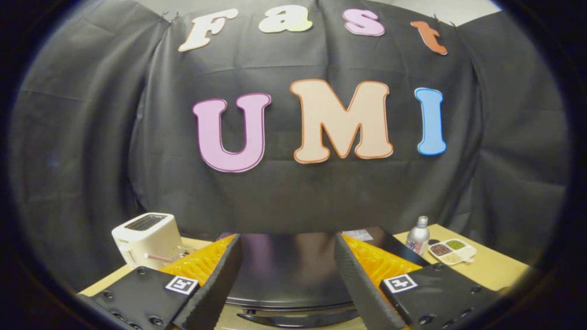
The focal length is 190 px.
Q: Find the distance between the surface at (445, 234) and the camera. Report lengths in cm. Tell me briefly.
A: It's 49.3 cm away.
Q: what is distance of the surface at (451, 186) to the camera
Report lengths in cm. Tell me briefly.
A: 64.0 cm.
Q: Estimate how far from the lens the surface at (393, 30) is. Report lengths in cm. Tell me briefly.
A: Close to 56.1 cm.
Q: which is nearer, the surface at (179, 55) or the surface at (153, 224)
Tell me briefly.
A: The surface at (153, 224), by the look of it.
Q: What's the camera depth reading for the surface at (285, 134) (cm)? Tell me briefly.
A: The camera is 61.9 cm from the surface at (285, 134).
